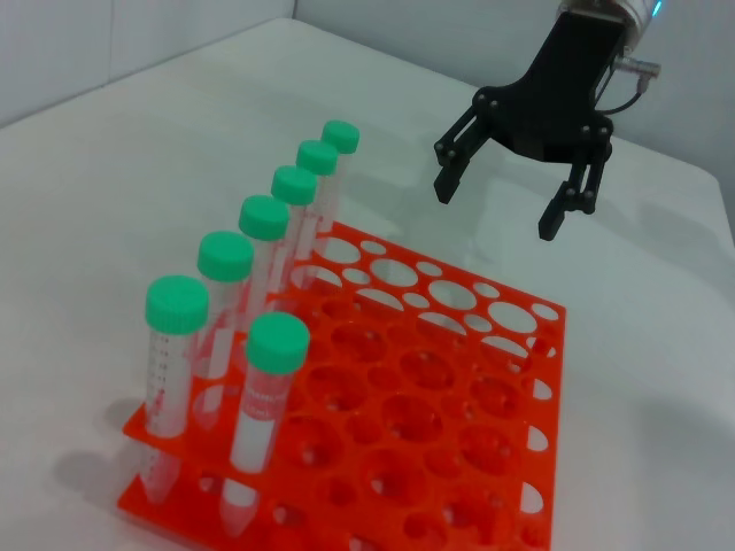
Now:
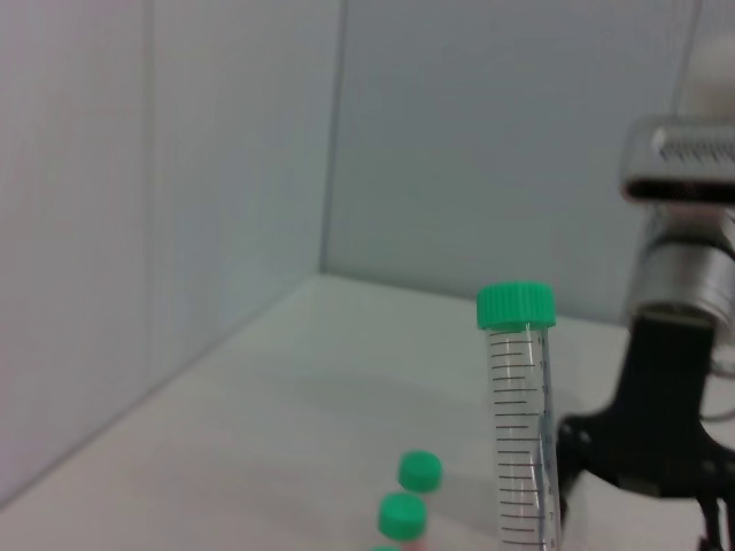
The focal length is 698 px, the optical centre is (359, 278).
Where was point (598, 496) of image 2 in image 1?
[497, 231]
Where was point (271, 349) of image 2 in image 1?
[232, 70]
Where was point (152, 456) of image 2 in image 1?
[107, 127]
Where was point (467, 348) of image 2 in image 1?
[419, 107]
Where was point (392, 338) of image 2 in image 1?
[350, 85]
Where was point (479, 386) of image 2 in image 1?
[420, 137]
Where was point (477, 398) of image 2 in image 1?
[415, 146]
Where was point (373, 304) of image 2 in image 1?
[339, 55]
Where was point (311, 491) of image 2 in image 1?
[249, 181]
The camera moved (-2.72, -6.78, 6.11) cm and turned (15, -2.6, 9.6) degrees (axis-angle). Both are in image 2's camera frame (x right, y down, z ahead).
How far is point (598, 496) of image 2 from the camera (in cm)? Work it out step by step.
Same point in image 1: (497, 231)
Lens distortion: small
With the camera's turn undone = (497, 231) rotated by (-15, 2.6, -9.6) degrees = (538, 389)
Disparity in y = 389 - 496 = -107 px
Pixels from centre = 389 - 278 = 111 px
Depth = (focal length * move down - pixels from centre * move ahead) / disparity = (698 * (-6.78) - 111 * 6.11) / (-107) = (-4732.44 - 678.21) / (-107) = -5410.65 / (-107) = 50.6 cm
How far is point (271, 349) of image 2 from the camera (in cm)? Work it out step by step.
Same point in image 1: (232, 70)
Lens distortion: small
With the camera's turn undone = (232, 70) rotated by (-15, 2.6, -9.6) degrees = (252, 279)
Disparity in y = 279 - 349 = -70 px
Pixels from centre = 279 - 278 = 1 px
Depth = (focal length * move down - pixels from centre * move ahead) / disparity = (698 * (-6.78) - 1 * 6.11) / (-70) = (-4732.44 - 6.11) / (-70) = -4738.55 / (-70) = 67.7 cm
